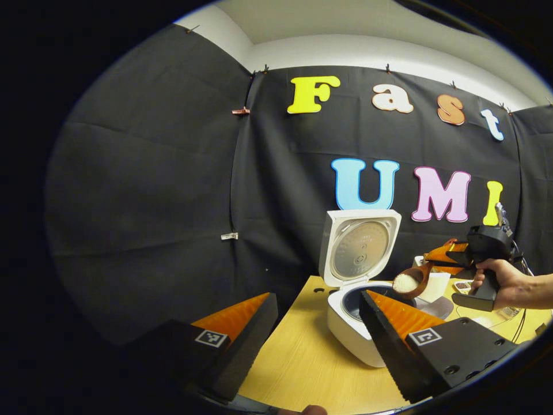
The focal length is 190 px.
| white rice cooker pixel | x=347, y=328 |
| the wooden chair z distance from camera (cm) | Not in frame. |
